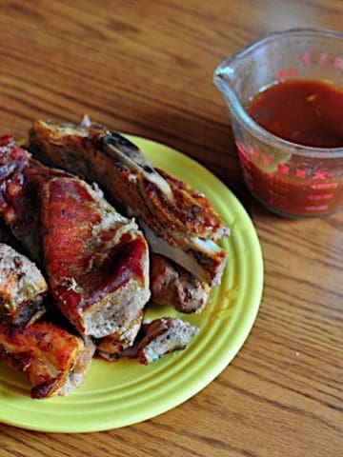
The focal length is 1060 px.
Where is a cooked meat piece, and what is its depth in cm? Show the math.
Pixel: (140, 193)
Opposite edges: (37, 121), (224, 260)
Apparent span = sqrt((224 - 37)**2 + (260 - 121)**2) = 233 px
True span ~ 15.2 cm
Depth = focal length * true span / apparent span = 1060 * 15.2 / 233 = 69.2 cm
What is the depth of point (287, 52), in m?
0.82
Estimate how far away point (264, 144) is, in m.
0.73
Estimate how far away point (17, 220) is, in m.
0.69
